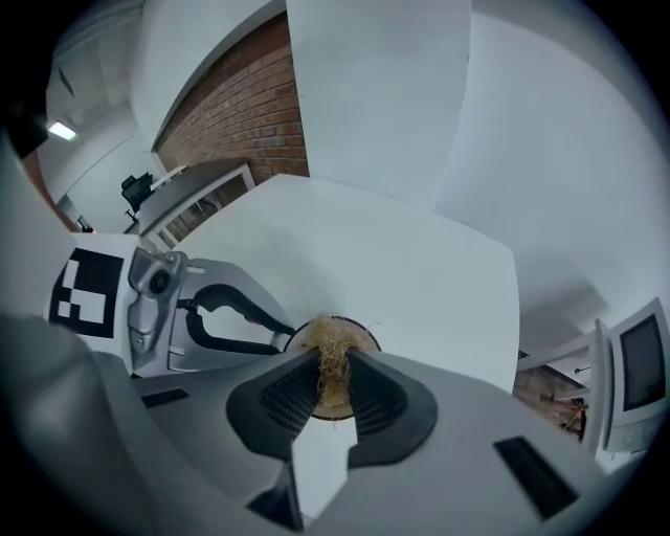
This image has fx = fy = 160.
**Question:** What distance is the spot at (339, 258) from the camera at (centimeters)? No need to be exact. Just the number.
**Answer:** 29

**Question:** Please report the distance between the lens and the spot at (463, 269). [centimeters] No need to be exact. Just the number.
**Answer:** 25

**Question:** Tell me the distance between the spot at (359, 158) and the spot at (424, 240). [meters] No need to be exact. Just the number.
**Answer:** 0.27

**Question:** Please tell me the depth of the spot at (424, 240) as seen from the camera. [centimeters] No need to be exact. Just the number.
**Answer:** 30

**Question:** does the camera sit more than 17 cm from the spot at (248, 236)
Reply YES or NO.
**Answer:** YES

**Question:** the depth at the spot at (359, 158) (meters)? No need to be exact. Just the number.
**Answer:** 0.37

